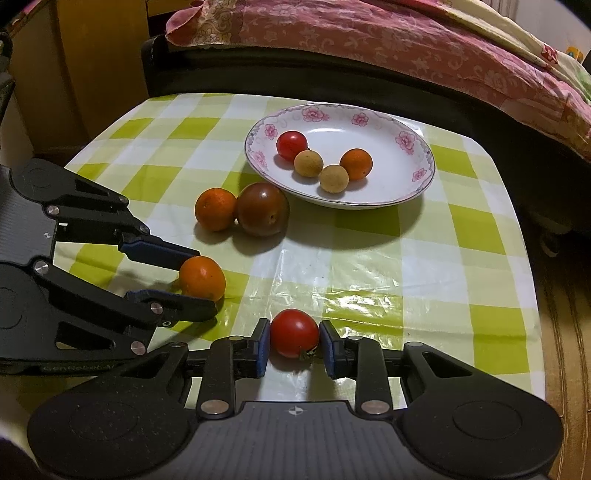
<question>Give me the range from the camera to the red tomato @ (294,333). A rough figure will do. Answer in a sentence.</question>
<answer>The depth of the red tomato @ (294,333) is 13 cm.</answer>
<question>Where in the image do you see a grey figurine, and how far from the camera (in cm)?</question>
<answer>I don't see any grey figurine in this image.</answer>
